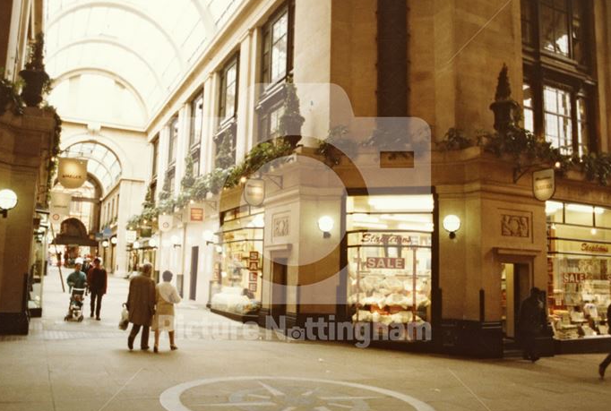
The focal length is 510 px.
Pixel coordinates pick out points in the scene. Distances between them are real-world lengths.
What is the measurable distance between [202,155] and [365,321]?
15.9 m

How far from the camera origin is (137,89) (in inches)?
1688

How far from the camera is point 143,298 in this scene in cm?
1052

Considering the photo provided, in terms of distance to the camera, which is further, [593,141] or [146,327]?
[593,141]

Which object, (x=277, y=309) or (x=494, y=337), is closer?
(x=494, y=337)

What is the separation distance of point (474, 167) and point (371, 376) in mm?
6447

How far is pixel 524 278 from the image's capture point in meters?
13.7

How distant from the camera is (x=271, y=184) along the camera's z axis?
15.7 metres

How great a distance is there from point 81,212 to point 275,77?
2505 inches

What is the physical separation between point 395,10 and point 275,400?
471 inches

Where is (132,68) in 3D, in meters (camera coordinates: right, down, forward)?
(-14.05, -11.07, 41.27)

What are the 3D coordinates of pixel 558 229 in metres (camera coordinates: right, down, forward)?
(7.38, 0.71, 15.08)

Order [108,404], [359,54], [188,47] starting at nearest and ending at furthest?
[108,404]
[359,54]
[188,47]

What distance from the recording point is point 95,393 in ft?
21.9

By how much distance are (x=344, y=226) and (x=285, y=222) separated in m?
1.87

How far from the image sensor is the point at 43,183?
17.2 metres

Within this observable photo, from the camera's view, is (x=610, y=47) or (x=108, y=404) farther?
(x=610, y=47)

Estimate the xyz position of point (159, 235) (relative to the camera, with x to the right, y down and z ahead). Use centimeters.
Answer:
(-886, 186, 3085)

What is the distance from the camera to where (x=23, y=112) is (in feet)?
39.2

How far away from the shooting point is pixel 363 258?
13.8 metres

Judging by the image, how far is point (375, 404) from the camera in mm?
7044

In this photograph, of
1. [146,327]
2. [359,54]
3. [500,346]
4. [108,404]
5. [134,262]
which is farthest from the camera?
[134,262]

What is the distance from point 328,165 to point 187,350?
6.10 meters
